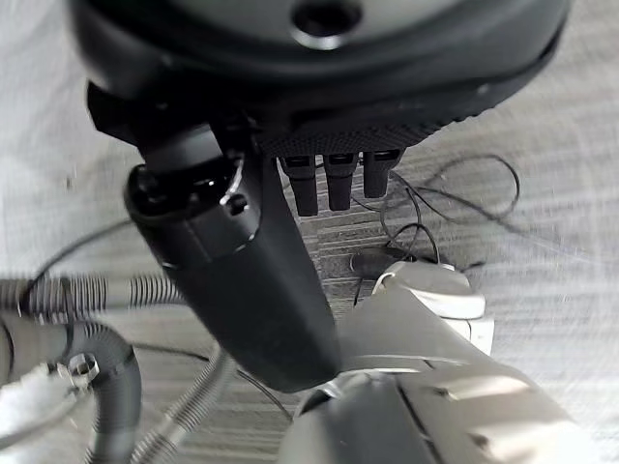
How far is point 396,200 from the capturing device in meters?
0.592

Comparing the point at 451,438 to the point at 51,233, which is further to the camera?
the point at 51,233

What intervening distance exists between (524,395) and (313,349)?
0.093 meters

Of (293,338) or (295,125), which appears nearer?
(295,125)

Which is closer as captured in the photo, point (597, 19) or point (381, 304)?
point (381, 304)

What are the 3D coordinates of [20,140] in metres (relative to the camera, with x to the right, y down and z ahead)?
(-0.833, -0.296, 0.836)

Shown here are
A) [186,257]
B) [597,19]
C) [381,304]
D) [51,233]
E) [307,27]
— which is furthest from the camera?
[51,233]

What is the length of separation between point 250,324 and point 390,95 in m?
0.062

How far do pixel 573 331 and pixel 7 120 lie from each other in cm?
150.4

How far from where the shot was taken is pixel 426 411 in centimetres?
11.5

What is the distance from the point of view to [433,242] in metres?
0.580

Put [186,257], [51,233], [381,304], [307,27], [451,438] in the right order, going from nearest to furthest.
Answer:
[307,27], [186,257], [451,438], [381,304], [51,233]

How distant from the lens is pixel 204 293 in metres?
0.070

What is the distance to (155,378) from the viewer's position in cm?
77.9

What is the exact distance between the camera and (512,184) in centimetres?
54.3

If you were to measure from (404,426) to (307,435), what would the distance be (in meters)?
0.042

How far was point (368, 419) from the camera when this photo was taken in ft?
0.391

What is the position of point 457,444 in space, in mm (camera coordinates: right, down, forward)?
(51, 69, 101)

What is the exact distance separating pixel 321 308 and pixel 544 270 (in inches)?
24.70

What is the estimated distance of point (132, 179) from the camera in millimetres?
63

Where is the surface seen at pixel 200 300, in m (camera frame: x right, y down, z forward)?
(-0.026, 0.014, 0.071)

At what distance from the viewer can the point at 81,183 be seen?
0.796m

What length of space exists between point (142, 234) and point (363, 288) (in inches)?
23.08
